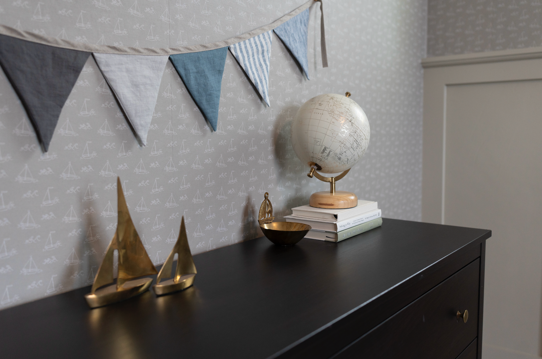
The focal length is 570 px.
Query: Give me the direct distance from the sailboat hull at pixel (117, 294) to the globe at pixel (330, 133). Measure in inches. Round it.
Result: 20 in
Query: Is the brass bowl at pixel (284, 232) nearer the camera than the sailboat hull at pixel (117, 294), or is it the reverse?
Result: the sailboat hull
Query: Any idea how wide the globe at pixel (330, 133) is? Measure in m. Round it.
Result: 0.16 m
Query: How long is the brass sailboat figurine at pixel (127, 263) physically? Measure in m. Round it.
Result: 0.19 m
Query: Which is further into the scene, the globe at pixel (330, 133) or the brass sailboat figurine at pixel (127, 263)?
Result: the globe
